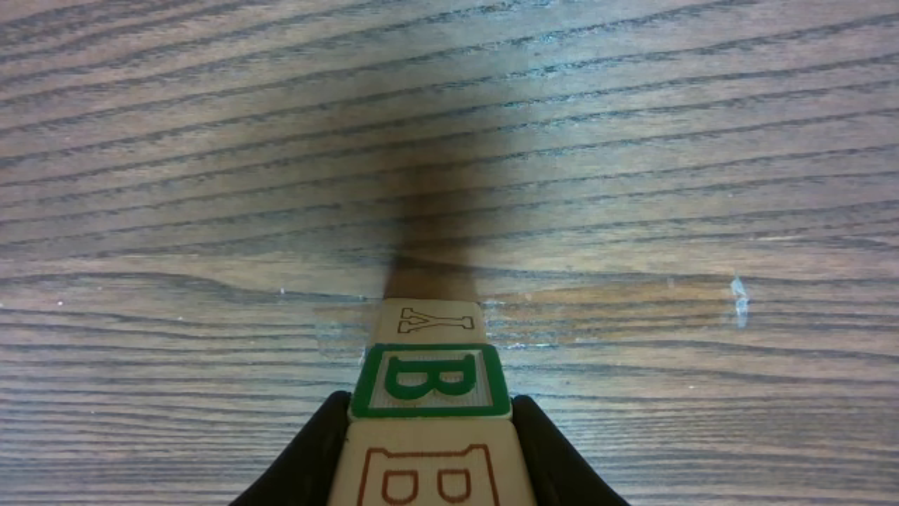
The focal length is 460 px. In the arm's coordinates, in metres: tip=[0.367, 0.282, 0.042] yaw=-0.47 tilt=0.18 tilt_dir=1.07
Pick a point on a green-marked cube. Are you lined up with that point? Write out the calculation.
Green-marked cube: at (423, 380)
Spot straight below the gripper: (444, 326)
Gap right in the image ≈ -0.004 m
Gap up in the image ≈ 0.010 m (as if seen from straight overhead; perspective puts the point's pixel below the landing spot)
Image right, in the arm's axes = (cos(yaw), sin(yaw)) = (cos(-0.47), sin(-0.47)) = (0.892, -0.453)
Image up, in the arm's axes = (-sin(yaw), cos(yaw)) = (0.453, 0.892)
Move = gap right · image right + gap up · image up = -0.004 · (0.892, -0.453) + 0.010 · (0.453, 0.892) = (0.001, 0.011) m
Goal = tip + move = (0.367, 0.282) + (0.001, 0.011) = (0.368, 0.293) m
Length of the move = √(0.001² + 0.011²) = 0.011 m
Lined up (within 0.02 m)? 0.011 < 0.02, so yes
